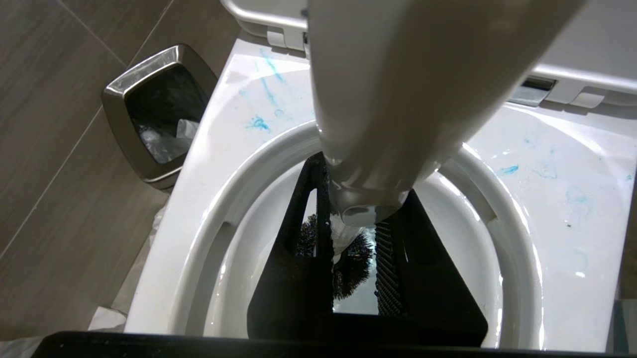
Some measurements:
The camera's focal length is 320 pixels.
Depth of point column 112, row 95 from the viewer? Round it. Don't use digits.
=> twenty inches
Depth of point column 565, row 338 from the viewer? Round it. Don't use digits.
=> nine inches
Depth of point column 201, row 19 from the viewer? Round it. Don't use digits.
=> twenty-seven inches
